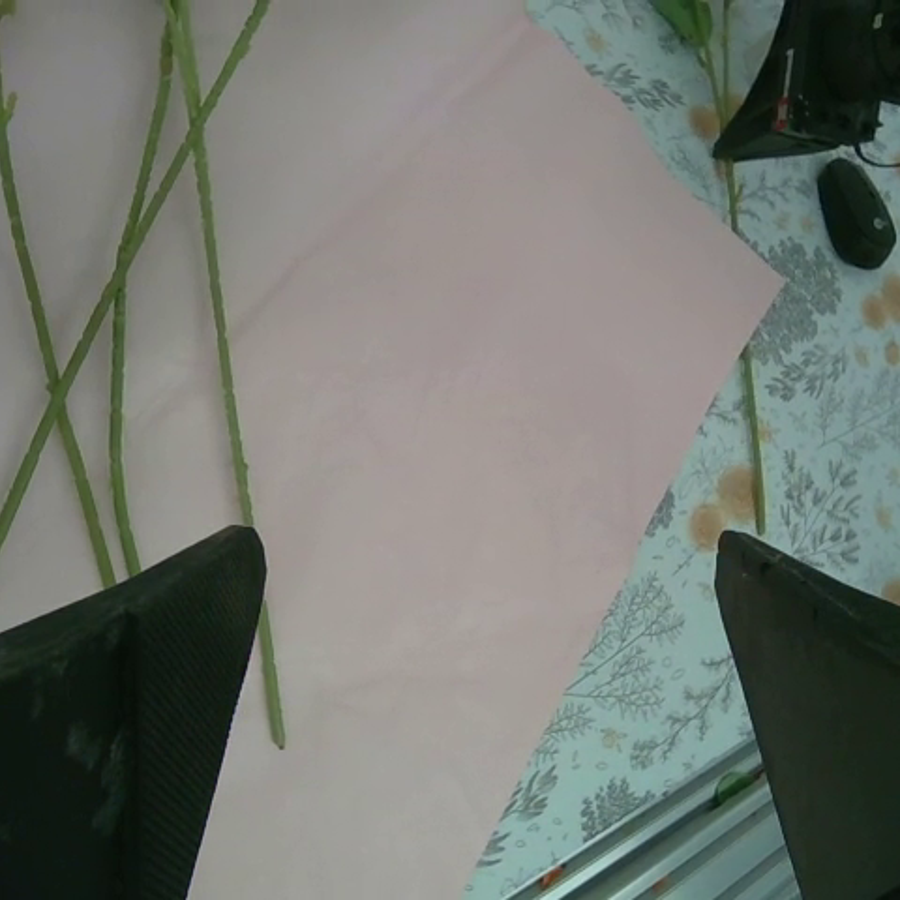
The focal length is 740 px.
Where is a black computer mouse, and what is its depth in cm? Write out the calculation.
Position in the image: (859, 225)
Edges: (834, 162), (876, 267)
Apparent size = sqrt((876 - 834)^2 + (267 - 162)^2) = 113 px
Real size ≈ 9.4 cm
Depth = focal length * real size / apparent size = 740 * 9.4 / 113 = 61.6 cm
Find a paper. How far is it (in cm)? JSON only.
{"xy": [484, 345], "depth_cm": 42.7}
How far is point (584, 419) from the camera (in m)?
0.453
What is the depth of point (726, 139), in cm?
52.8
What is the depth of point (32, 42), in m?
0.341
